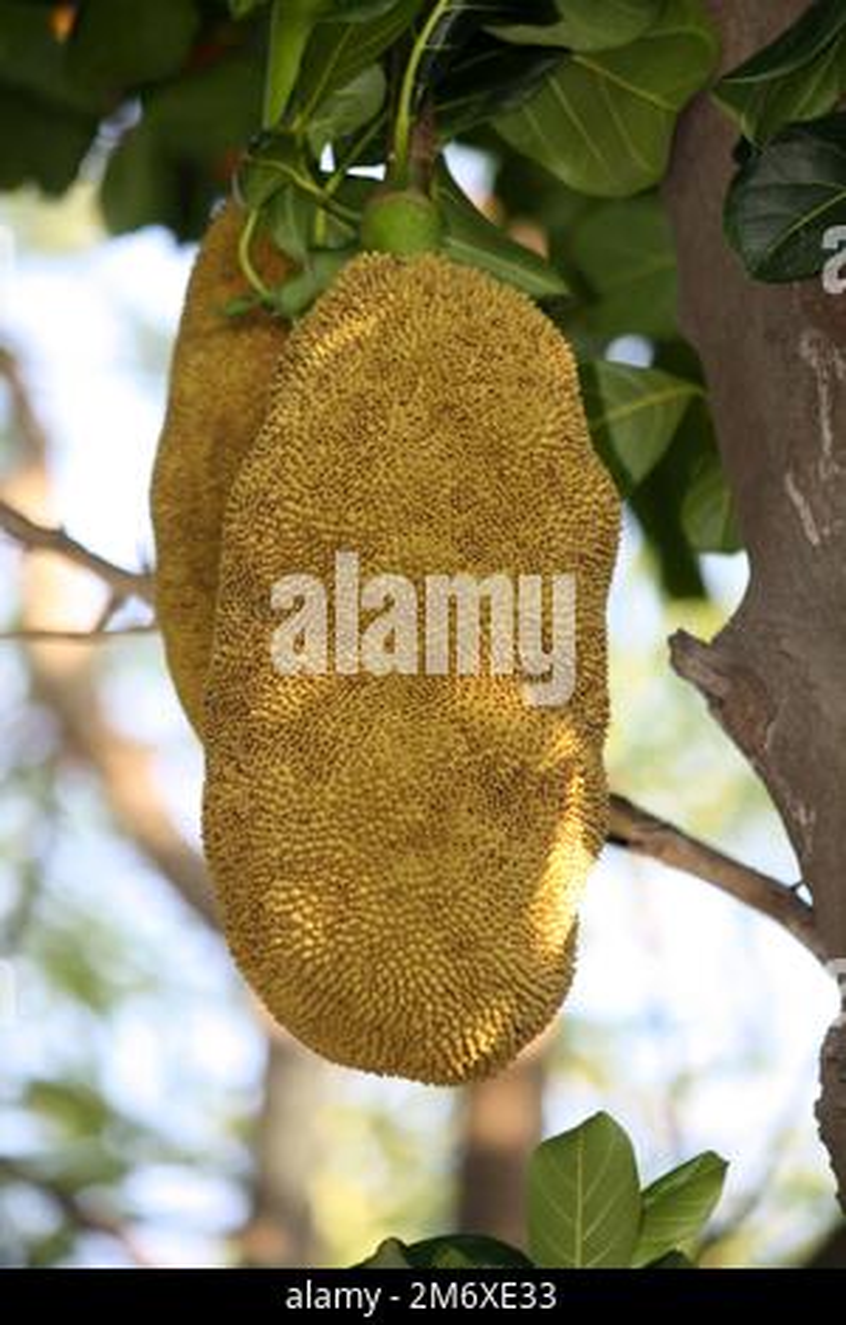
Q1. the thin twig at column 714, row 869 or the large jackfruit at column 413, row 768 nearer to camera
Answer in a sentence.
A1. The thin twig at column 714, row 869 and the large jackfruit at column 413, row 768 differ in depth, and the closer of them is the large jackfruit.

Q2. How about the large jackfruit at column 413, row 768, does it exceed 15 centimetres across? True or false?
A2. True

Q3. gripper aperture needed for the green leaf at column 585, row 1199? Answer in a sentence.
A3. The true width of the green leaf at column 585, row 1199 is 6 centimetres.

